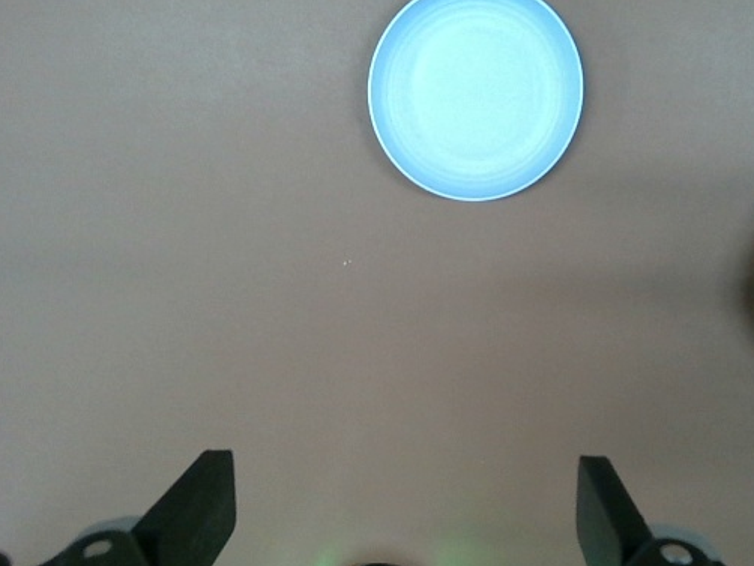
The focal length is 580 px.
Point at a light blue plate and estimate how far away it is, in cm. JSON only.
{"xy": [476, 66], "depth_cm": 55.0}
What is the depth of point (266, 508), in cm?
70.2
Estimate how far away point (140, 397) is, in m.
0.67
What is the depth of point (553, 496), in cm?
68.4
